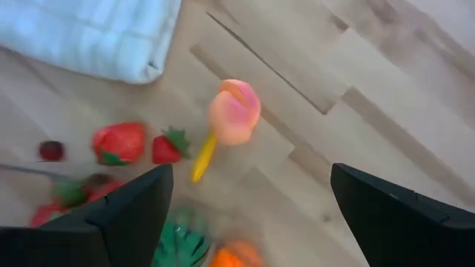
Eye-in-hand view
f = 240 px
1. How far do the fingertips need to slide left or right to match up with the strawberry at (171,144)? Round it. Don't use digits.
Left by eight centimetres.
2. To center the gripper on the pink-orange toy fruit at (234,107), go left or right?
Left.
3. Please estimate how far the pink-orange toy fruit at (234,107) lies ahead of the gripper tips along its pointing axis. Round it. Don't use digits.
Twelve centimetres.
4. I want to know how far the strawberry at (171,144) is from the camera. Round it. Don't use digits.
Twenty-four centimetres.
